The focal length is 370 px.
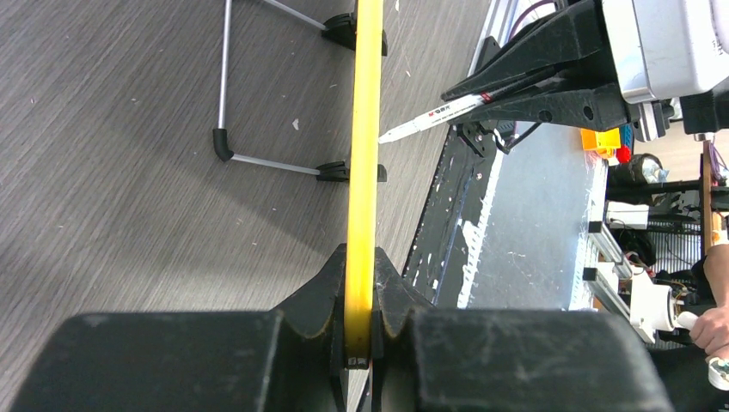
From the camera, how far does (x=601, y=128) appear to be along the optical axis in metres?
0.180

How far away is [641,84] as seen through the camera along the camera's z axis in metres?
0.157

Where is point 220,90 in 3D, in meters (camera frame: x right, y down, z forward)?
(-0.117, -0.096, 0.301)

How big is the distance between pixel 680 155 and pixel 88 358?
14.275 ft

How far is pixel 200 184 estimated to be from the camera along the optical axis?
11.23 inches

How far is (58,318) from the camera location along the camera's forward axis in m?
0.224

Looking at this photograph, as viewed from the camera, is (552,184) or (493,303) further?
(552,184)

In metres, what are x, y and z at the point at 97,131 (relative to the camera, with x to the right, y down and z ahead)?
(-0.177, -0.051, 0.244)

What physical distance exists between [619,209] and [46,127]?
4.344m

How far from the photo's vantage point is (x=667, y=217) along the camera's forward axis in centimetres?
330.8

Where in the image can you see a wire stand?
[223,86]

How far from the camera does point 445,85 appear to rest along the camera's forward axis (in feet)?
1.674

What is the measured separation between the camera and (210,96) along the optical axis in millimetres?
295

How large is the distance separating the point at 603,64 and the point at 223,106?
261 millimetres

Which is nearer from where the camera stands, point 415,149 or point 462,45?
point 415,149

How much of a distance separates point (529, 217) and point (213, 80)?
548mm

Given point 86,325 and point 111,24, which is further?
point 111,24

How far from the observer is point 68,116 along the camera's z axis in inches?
9.22
